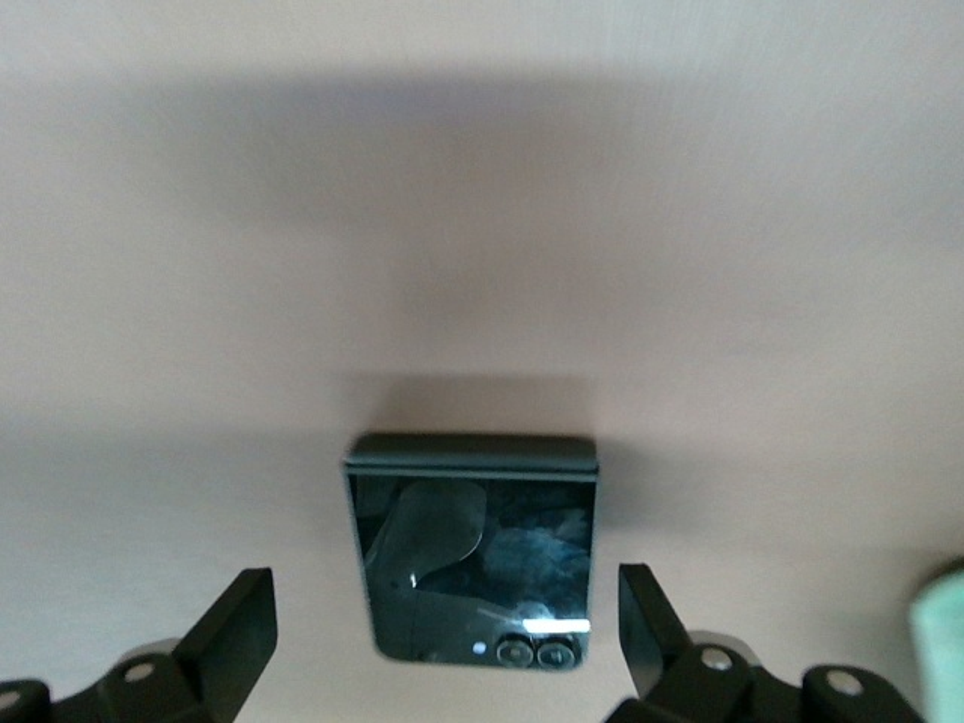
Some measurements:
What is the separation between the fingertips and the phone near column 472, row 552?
10 mm
